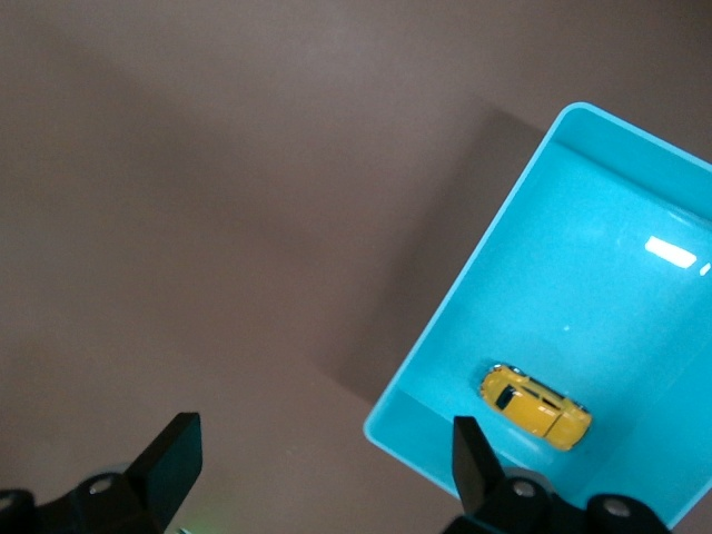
**Question:** I want a half-size crop that includes the yellow beetle car. Which half do I discard, right or left?
**Answer:** left

**Question:** Turn this picture through a full turn: is the yellow beetle car then on the left or right of it?
**Answer:** right

